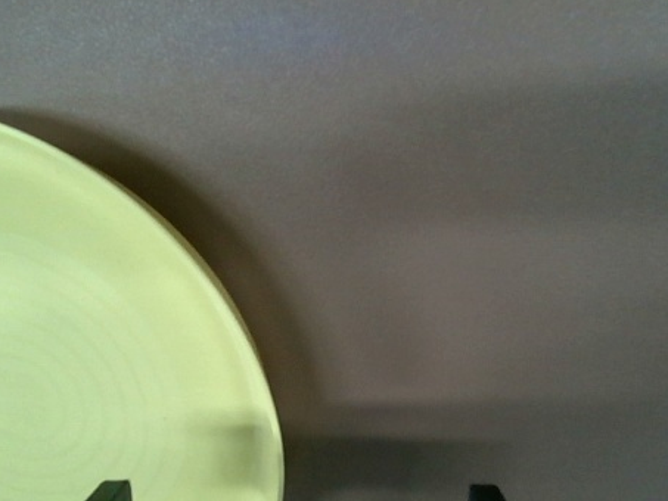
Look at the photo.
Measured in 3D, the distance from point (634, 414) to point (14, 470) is 0.191 meters.
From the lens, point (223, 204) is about 0.149 meters away.
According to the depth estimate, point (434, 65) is 0.132 meters from the camera.
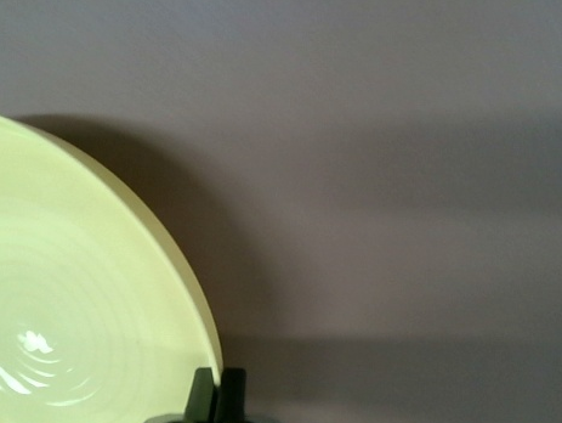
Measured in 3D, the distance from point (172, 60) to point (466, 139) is 0.097 meters.
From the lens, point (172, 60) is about 0.154 meters away.
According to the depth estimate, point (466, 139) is 0.148 meters from the camera.
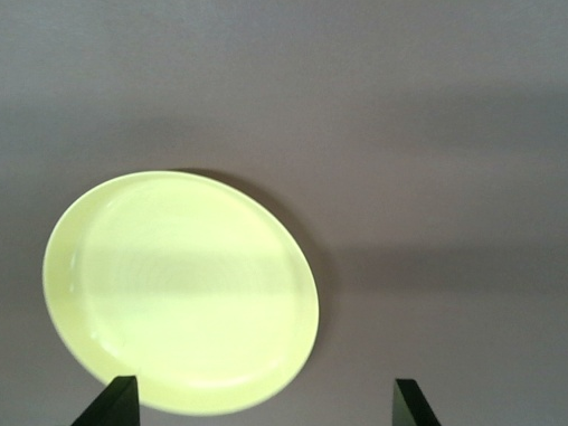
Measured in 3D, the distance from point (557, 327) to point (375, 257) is 0.133 meters.
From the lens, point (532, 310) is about 0.277 meters away.
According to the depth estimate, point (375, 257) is 0.278 meters from the camera.
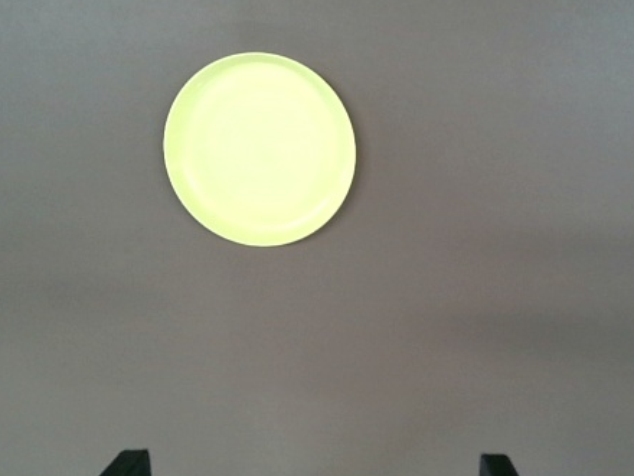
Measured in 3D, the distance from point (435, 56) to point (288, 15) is 0.142 meters.
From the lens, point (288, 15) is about 0.528 meters away.
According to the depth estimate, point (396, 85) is 0.537 meters from the camera.
